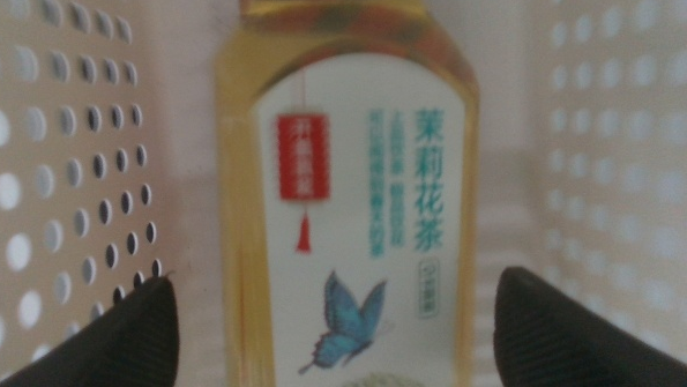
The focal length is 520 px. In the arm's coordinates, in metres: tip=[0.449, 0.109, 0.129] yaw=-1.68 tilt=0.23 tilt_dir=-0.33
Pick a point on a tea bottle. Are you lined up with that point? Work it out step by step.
Tea bottle: at (345, 191)
Spot straight below the gripper: (328, 280)
Offset right in the image ≈ 0.006 m
Offset up in the image ≈ 0.025 m
Image right, in the arm's axes = (cos(yaw), sin(yaw)) = (cos(-1.68), sin(-1.68)) = (-0.109, -0.994)
Image up, in the arm's axes = (-sin(yaw), cos(yaw)) = (0.994, -0.109)
Move = offset right × image right + offset up × image up = 0.006 × (-0.109, -0.994) + 0.025 × (0.994, -0.109) = (0.024, -0.009) m
Goal = tip + move = (0.449, 0.109) + (0.024, -0.009) = (0.473, 0.100) m
Length of the move = √(0.024² + (-0.009)²) = 0.026 m
Lined up (within 0.02 m)? 0.026 ≥ 0.02, so no
